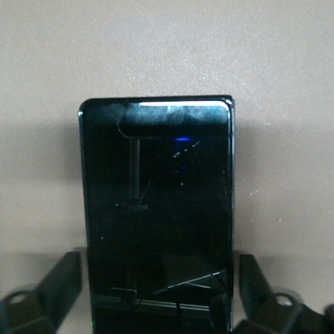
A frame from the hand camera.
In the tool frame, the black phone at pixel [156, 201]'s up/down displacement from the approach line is 4cm up.
